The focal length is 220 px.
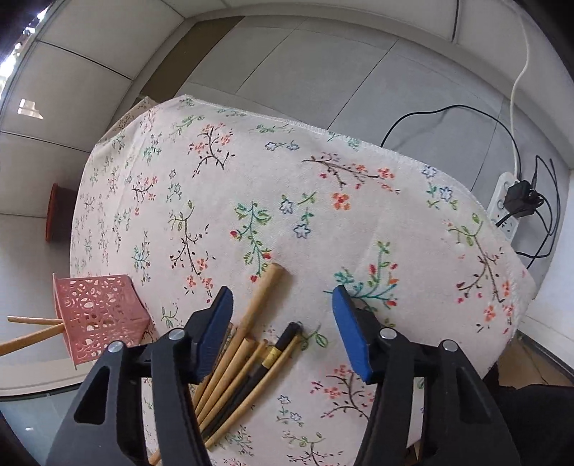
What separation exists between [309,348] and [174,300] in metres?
0.125

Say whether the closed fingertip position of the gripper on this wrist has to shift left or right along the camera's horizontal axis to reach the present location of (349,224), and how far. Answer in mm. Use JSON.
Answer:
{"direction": "right", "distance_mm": 36}

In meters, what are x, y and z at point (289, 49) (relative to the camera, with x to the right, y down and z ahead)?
(0.016, -0.505, 0.434)

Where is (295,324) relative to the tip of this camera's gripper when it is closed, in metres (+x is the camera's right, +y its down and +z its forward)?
(0.007, 0.018, 0.000)

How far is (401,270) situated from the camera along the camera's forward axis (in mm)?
108

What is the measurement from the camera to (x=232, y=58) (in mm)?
511

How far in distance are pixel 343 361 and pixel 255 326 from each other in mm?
64

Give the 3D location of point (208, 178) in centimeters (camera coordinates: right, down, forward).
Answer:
(-5.9, -4.6, 16.4)

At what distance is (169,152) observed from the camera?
0.618ft

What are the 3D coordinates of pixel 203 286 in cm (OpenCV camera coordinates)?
(-6.2, 3.9, 16.2)

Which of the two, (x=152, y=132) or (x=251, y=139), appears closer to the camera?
(x=251, y=139)

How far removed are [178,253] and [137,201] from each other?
0.099 meters

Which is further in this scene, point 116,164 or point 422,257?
point 116,164

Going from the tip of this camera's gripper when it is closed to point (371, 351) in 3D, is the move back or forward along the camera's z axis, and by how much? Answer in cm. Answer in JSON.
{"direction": "back", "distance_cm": 6.0}

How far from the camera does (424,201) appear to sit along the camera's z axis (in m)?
0.117

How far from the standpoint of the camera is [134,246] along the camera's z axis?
208 millimetres

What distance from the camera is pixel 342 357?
0.119 metres

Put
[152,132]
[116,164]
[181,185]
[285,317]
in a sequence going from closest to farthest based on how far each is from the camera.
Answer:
1. [285,317]
2. [181,185]
3. [152,132]
4. [116,164]

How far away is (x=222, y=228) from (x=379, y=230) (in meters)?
0.105

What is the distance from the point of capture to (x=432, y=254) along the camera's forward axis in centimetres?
10.1

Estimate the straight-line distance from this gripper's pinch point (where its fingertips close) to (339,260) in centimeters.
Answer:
3.9

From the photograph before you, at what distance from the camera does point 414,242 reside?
0.106 metres

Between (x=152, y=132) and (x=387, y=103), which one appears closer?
(x=152, y=132)

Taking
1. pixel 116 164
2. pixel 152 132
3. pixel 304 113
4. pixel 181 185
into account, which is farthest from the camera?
pixel 304 113

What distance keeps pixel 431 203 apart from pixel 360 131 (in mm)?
312

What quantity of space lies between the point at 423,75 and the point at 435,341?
50.5cm

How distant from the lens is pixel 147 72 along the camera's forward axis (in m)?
0.683
